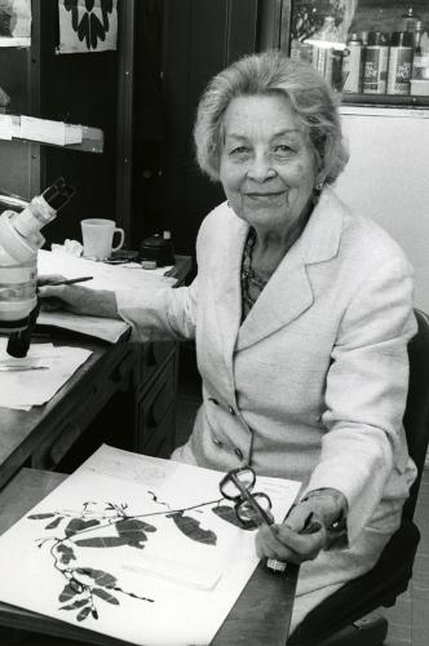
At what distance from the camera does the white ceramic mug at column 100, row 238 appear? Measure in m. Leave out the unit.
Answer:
2.85
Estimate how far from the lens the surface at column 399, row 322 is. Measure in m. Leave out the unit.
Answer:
2.00
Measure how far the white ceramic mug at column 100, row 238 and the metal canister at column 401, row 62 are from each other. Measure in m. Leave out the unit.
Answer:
1.10
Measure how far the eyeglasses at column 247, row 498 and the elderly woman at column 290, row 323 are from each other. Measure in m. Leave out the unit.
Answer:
0.41
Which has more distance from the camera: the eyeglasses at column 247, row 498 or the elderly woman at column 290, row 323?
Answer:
elderly woman
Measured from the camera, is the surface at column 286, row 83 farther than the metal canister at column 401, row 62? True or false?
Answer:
false
